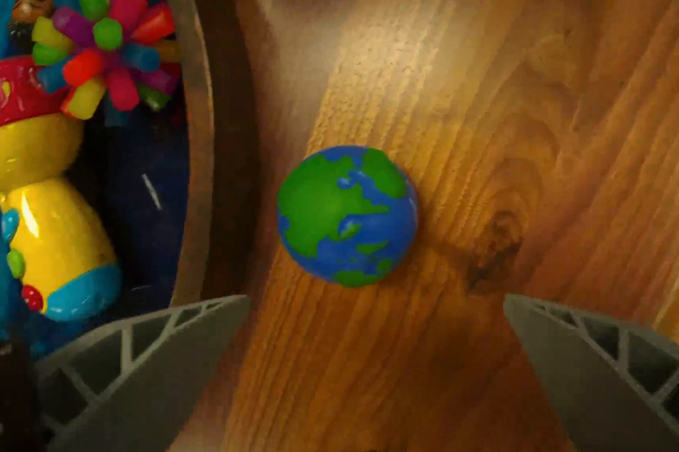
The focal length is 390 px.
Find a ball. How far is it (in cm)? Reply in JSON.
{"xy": [348, 205], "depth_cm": 15.0}
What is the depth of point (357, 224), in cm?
15.0
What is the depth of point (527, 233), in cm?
20.0
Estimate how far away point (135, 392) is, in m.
0.067
